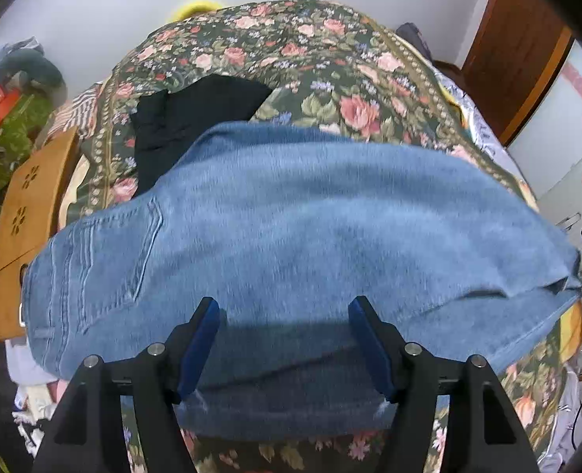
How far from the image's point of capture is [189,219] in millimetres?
162

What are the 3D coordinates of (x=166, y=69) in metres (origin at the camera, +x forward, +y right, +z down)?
(0.386, -0.271, -0.371)

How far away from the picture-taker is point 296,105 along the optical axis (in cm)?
24.6

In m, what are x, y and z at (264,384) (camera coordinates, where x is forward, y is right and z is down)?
(0.108, -0.013, 0.077)

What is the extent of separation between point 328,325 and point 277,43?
1.883 ft

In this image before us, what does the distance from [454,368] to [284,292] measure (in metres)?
0.09

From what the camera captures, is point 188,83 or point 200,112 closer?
point 200,112

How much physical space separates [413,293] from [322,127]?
7.19 inches

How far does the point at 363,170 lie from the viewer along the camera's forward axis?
160 millimetres

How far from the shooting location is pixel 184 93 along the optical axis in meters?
0.37

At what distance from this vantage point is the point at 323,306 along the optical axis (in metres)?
0.12

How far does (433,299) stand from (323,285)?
0.06 meters

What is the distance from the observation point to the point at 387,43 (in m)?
0.38

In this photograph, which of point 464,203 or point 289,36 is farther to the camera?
point 289,36

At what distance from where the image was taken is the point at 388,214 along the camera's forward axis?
147 millimetres

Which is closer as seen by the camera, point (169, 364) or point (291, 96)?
point (169, 364)

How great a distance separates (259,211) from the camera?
160mm

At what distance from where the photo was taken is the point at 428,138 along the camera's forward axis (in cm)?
31.1

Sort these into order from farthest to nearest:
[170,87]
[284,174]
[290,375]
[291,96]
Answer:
[170,87] > [291,96] > [284,174] > [290,375]

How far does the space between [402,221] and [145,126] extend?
396 mm

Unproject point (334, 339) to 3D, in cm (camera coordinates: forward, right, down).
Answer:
(11.3, 2.2, 5.2)

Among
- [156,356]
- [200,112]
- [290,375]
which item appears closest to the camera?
[156,356]

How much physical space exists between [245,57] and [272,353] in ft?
1.83
